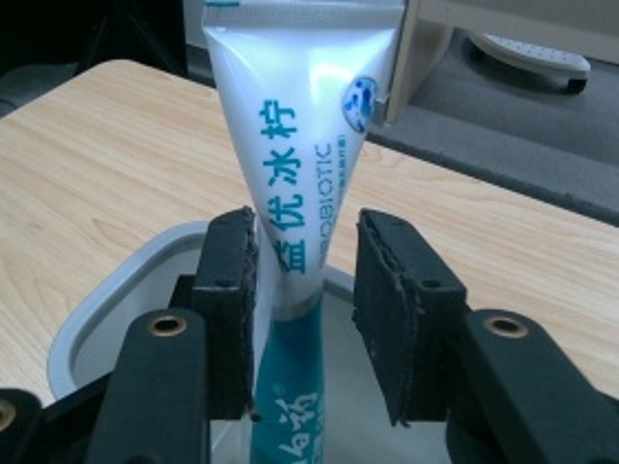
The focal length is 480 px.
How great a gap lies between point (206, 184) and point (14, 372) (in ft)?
0.57

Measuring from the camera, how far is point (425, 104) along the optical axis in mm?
1572

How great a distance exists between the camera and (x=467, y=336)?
70mm

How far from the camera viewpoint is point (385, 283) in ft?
0.28

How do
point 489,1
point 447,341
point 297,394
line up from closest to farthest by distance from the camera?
point 447,341, point 297,394, point 489,1

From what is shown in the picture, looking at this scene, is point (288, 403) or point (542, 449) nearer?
point (542, 449)

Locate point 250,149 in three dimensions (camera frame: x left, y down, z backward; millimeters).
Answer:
(11, -15, -85)

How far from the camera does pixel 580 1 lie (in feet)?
3.58

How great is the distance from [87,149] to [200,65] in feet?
4.60

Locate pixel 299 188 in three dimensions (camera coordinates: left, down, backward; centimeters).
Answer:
(0.2, -0.8, -8.6)

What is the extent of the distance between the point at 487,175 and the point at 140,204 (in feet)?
3.88

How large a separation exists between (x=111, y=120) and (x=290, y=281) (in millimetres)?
360

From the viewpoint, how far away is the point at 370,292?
9.6 centimetres

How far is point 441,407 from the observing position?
7.9 centimetres

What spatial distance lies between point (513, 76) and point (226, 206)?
169.4cm

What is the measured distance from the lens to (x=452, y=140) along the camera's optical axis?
1.45m

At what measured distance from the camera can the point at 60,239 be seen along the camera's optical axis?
298 millimetres

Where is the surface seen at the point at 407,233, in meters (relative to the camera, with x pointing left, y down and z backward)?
(-0.019, 0.000, -0.095)

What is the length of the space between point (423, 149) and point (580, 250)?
1.12m

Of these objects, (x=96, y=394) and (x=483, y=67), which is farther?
(x=483, y=67)

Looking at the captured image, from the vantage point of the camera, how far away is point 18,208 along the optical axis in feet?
1.03

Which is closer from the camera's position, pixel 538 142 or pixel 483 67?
pixel 538 142

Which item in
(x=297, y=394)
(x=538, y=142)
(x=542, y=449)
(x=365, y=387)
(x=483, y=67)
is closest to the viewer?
(x=542, y=449)
